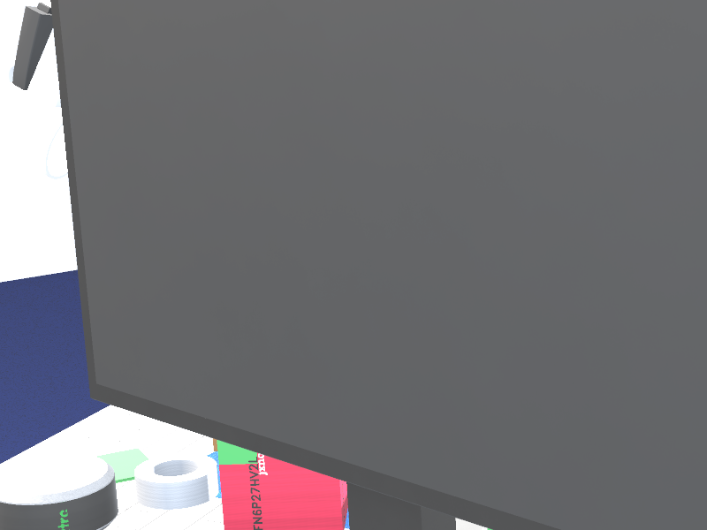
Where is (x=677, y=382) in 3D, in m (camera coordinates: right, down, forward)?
(0.135, 0.049, 0.688)

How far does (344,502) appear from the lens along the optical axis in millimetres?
1059

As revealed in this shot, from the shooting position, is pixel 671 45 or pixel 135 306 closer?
pixel 671 45

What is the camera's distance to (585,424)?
730 mm

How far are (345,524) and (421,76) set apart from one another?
393 mm

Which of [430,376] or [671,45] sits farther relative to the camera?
[430,376]

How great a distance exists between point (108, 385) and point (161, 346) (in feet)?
0.224

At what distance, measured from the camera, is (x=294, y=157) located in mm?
838

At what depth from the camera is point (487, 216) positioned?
748 mm

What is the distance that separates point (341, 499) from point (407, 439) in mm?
233

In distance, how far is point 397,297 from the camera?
803 millimetres

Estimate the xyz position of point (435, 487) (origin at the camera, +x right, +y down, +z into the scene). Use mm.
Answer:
(40, 109, 811)

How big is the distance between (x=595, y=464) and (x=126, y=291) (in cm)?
34.9

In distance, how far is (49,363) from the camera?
381.5 cm

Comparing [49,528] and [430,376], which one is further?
[49,528]

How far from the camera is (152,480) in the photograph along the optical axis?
1.107 m

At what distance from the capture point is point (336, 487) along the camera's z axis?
1.034 metres
